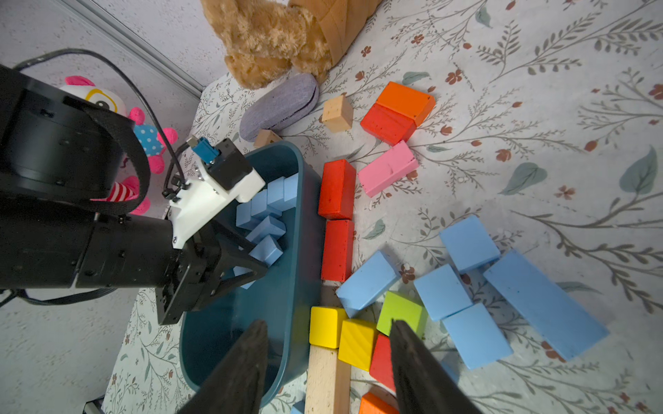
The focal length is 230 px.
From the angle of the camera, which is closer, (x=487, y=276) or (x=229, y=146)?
(x=487, y=276)

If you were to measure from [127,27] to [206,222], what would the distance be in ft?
2.11

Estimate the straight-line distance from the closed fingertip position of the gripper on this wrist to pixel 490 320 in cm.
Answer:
12.4

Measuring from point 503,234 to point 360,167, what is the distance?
154mm

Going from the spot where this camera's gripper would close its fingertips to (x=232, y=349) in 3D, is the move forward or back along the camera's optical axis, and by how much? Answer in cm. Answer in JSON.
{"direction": "back", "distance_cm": 1.9}

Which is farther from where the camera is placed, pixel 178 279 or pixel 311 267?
pixel 311 267

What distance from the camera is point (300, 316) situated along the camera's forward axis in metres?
0.21

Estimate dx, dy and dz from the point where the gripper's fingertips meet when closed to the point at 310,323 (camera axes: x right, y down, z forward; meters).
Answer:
(-0.019, 0.058, 0.128)

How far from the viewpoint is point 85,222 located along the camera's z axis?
0.507ft

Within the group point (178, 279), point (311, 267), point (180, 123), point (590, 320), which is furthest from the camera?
point (180, 123)

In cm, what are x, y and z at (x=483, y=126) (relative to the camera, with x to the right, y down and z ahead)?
(14.6, -6.7, 21.9)

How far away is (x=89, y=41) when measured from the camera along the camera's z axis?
20.22 inches

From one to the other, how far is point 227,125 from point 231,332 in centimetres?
38.6

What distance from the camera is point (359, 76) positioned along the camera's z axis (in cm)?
32.8

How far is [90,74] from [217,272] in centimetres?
62.1

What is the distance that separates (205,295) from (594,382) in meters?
0.28

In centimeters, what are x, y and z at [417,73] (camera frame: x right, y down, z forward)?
(10.6, -14.4, 27.8)

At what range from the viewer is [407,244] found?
0.23 metres

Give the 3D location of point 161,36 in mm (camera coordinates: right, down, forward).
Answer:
(-406, -375, 559)

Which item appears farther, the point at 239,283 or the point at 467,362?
the point at 239,283

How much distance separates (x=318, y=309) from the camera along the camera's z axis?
22.1 centimetres

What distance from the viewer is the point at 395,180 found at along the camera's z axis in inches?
9.71

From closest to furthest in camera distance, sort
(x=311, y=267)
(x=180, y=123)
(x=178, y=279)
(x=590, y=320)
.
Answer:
1. (x=590, y=320)
2. (x=178, y=279)
3. (x=311, y=267)
4. (x=180, y=123)

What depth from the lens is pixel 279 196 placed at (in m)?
0.30

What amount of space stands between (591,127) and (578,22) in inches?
3.87

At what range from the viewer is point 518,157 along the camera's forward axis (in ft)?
0.64

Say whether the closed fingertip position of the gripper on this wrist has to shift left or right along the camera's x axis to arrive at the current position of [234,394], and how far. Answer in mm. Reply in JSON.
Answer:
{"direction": "left", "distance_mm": 27}
